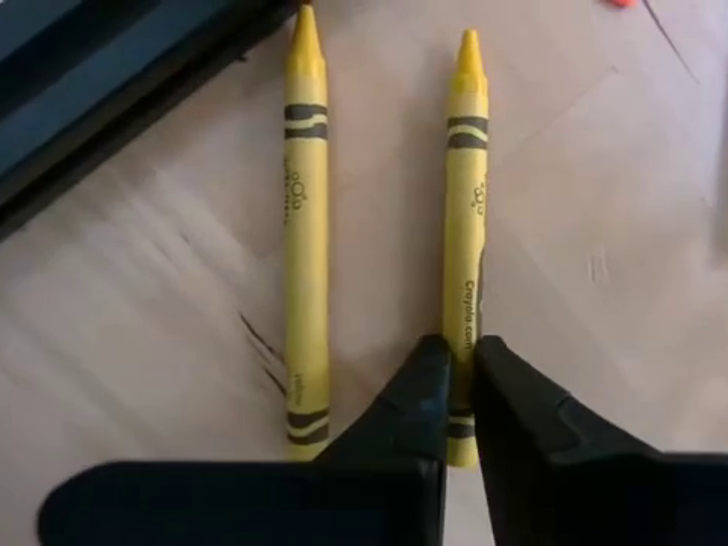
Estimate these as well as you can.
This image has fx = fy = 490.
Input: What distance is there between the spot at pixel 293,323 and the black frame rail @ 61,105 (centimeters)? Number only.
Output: 5.3
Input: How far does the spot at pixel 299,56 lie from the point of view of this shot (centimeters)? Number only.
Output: 9.4
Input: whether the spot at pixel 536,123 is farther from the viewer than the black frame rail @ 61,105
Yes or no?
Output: yes
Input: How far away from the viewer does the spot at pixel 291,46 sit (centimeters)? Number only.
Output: 9.5
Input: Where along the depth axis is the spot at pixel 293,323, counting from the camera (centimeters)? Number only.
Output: 9.9
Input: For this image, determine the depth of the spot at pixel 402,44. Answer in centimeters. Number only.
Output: 10.0
